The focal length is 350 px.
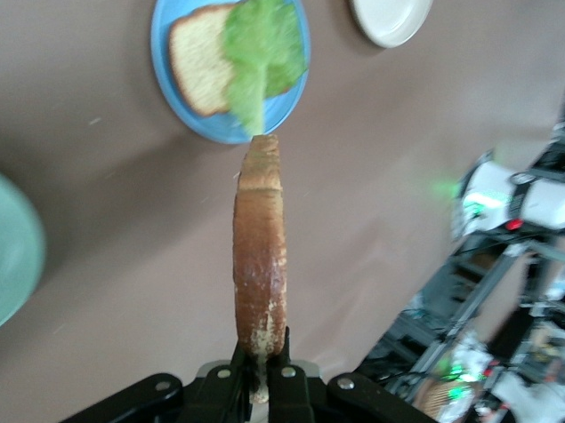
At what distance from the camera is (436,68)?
26.73 inches

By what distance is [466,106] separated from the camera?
81.0 cm

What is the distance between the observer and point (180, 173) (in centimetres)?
41.5

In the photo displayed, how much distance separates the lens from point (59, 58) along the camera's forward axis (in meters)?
0.307

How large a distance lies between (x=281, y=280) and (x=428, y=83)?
68.8 centimetres

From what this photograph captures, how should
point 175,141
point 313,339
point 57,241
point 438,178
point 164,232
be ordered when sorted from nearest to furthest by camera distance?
point 57,241 → point 175,141 → point 164,232 → point 313,339 → point 438,178

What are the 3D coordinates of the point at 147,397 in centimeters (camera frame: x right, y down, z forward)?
(-4.0, 5.5, 10.1)

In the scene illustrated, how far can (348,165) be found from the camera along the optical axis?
60.7cm

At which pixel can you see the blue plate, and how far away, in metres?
(285, 113), 0.454 metres

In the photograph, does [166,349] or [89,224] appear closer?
[89,224]

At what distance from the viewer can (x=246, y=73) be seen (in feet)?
1.245

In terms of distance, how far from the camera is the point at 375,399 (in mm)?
100

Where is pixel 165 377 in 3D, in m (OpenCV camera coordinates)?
(-0.038, 0.054, 0.112)

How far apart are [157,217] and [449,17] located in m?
0.647

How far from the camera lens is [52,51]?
30.2 centimetres

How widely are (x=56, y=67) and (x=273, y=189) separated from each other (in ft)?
0.957

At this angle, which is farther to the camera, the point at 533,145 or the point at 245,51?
the point at 533,145

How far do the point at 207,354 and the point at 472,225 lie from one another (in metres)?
0.852
